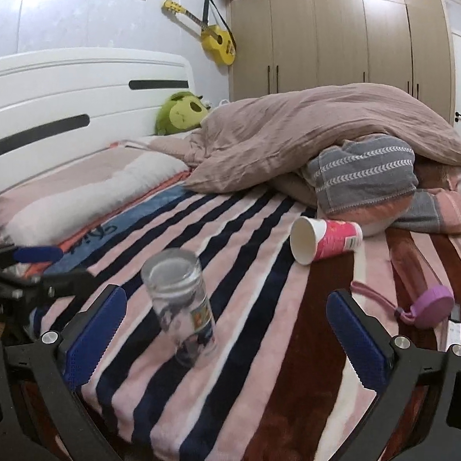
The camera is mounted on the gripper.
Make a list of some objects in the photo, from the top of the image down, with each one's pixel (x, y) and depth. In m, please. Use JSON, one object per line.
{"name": "green plush toy", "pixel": [184, 111], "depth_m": 1.224}
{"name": "gray striped pillow", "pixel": [348, 178], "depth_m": 0.450}
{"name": "pink paper cup", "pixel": [312, 240], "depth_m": 0.366}
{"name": "clear plastic cup", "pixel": [173, 279], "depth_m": 0.206}

